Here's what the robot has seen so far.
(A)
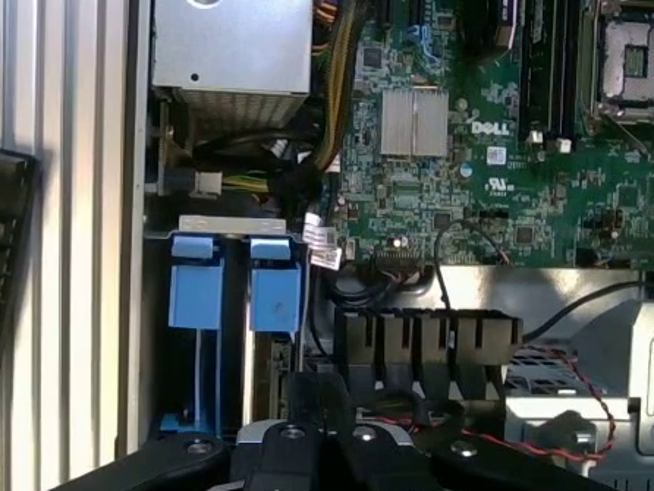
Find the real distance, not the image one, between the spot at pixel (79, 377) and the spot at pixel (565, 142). Around 0.364 m.
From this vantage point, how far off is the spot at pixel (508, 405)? The depth is 0.331 m.
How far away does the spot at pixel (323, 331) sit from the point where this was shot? Estimated at 0.396 m.
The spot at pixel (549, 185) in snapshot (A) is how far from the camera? Maybe 0.410 m.
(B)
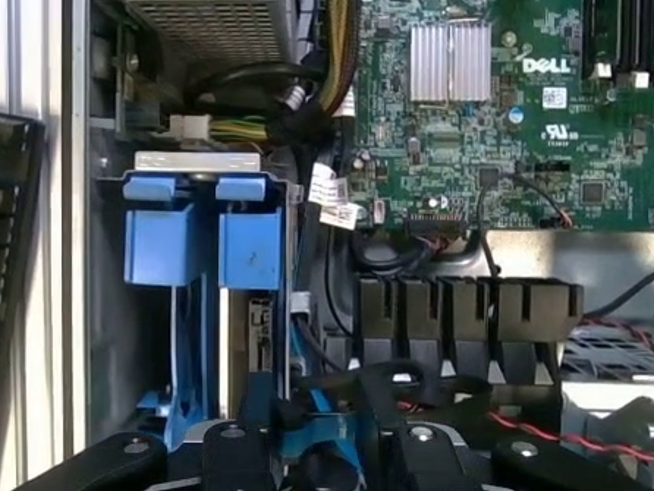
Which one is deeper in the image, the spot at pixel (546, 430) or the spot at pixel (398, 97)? That would be the spot at pixel (398, 97).
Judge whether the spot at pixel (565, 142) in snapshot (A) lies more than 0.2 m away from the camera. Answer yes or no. yes
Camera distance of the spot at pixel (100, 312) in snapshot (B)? Somewhere near 0.215 m.
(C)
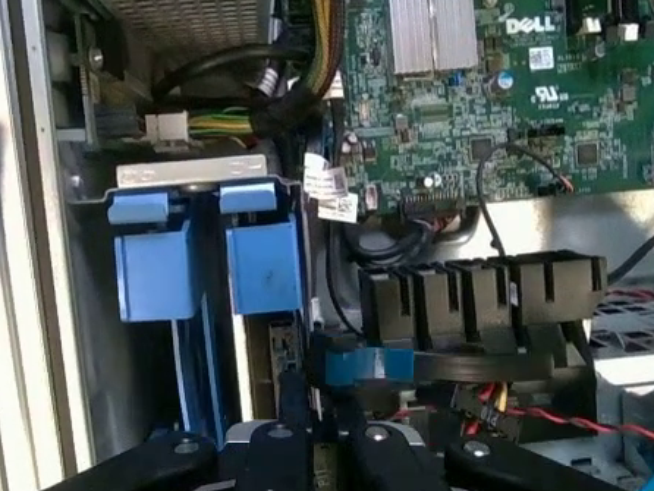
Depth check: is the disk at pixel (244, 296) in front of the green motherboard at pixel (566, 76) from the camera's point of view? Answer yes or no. yes
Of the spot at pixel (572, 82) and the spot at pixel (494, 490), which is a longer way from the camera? The spot at pixel (572, 82), it's more distant.
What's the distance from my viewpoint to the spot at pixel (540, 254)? Estimated at 0.278 m.
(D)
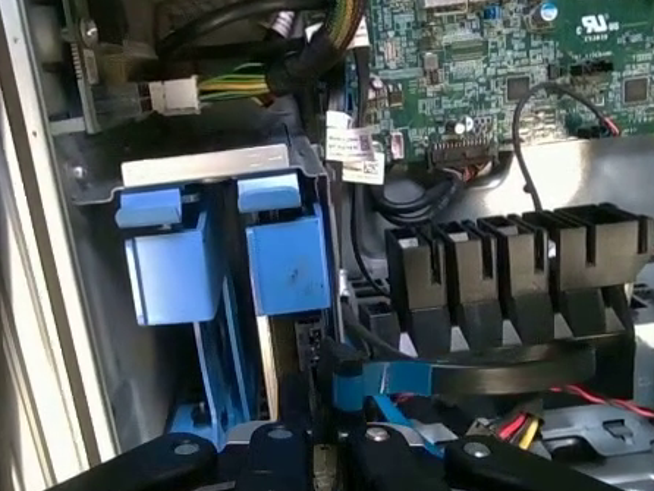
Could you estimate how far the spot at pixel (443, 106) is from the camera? Somewhere near 0.291 m.
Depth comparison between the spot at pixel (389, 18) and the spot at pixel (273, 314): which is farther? The spot at pixel (389, 18) is the more distant one.
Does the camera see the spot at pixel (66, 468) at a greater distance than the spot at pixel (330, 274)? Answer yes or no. yes
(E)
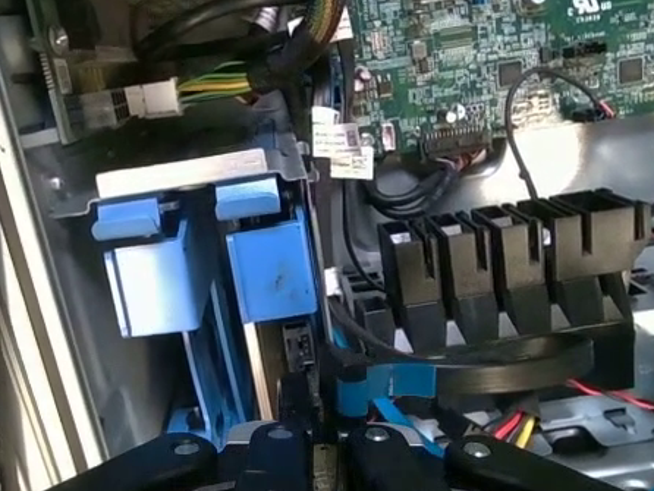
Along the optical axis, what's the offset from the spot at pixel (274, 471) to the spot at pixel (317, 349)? The spot at pixel (317, 349) is farther by 0.080 m.
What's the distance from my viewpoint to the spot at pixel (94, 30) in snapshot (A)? Roughly 0.372 m from the viewpoint.
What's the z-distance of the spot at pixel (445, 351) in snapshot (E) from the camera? Close to 0.231 m.
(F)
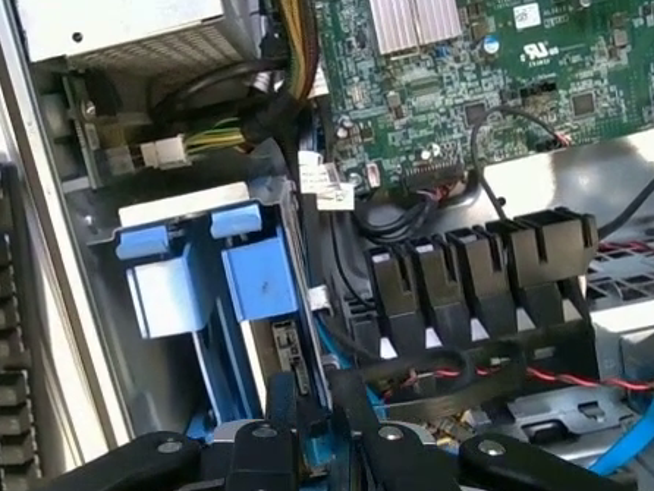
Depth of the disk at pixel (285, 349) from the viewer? The depth is 0.209 m.
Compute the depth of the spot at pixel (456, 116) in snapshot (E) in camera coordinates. That's 0.288 m.
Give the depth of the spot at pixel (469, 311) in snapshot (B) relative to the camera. The camera is 0.271 m from the spot at pixel (469, 311) in snapshot (B).
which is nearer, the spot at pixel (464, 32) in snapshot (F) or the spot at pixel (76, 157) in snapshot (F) The spot at pixel (76, 157) in snapshot (F) sits closer.
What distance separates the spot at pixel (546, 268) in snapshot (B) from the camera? I'd say 0.358 m.
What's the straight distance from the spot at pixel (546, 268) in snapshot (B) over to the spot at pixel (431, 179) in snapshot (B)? About 0.089 m, straight-line.
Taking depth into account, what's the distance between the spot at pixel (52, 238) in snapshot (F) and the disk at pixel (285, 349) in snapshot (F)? They're about 0.089 m apart.
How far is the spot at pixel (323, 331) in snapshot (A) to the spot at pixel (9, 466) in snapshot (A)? I'd say 0.243 m.
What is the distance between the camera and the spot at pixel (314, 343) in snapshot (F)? I'd estimate 0.217 m.
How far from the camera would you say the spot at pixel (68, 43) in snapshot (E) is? 0.155 m or so.
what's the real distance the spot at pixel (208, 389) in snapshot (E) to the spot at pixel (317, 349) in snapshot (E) I get 0.050 m.
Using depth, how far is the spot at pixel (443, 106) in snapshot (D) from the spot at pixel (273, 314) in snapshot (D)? 0.171 m
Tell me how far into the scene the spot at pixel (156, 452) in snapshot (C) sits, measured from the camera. Estimated at 0.099 m.
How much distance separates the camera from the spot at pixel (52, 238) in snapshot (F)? Approximately 0.177 m.
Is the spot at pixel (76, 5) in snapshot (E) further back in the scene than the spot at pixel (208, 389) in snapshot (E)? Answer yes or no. no
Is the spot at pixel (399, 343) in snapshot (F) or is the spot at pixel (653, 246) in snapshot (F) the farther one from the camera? That would be the spot at pixel (653, 246) in snapshot (F).
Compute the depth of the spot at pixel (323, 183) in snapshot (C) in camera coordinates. That's 0.251 m.
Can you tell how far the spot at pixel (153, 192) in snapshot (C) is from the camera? Its depth is about 0.169 m.
